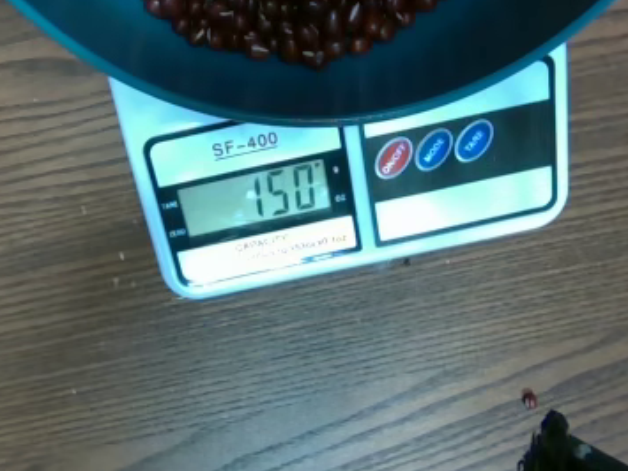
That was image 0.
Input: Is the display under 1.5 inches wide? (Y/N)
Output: Y
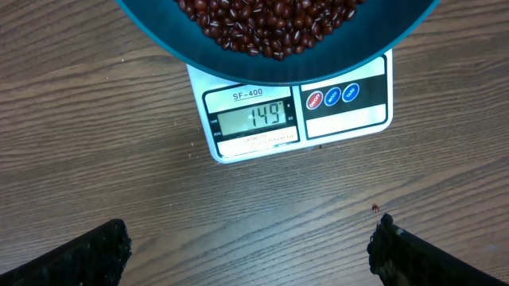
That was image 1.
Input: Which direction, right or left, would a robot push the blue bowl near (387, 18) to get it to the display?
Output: left
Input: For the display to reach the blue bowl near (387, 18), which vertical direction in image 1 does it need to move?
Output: up
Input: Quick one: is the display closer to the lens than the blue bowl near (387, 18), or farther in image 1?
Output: farther
